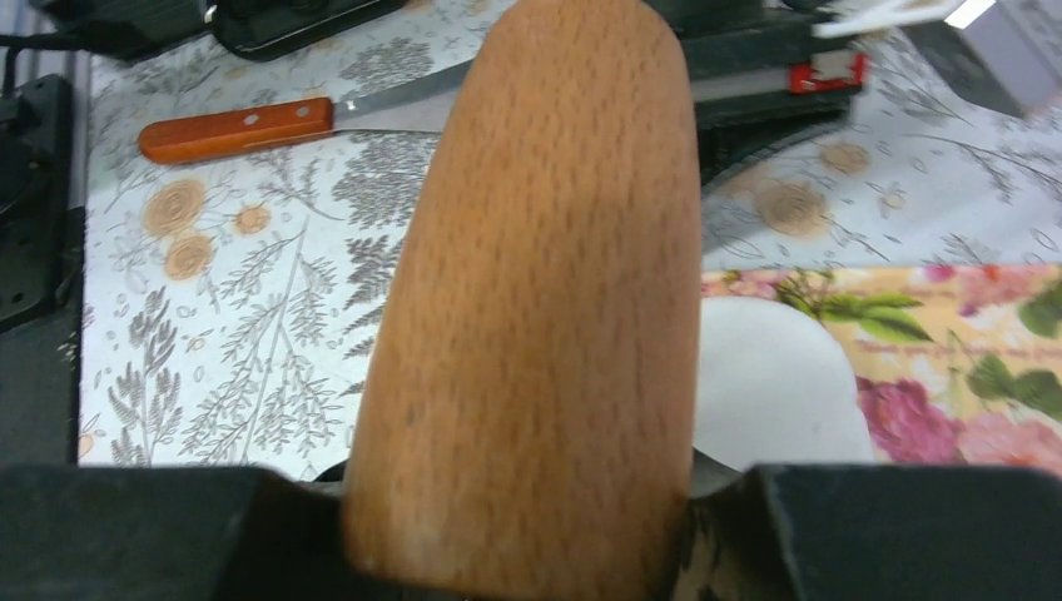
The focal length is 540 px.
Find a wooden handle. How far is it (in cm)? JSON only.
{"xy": [223, 134], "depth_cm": 30.5}
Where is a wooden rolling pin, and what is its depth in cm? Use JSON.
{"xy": [514, 501], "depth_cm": 5.0}
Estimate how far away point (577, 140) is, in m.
0.06
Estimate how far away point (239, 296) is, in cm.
27.4
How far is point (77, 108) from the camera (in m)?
0.37
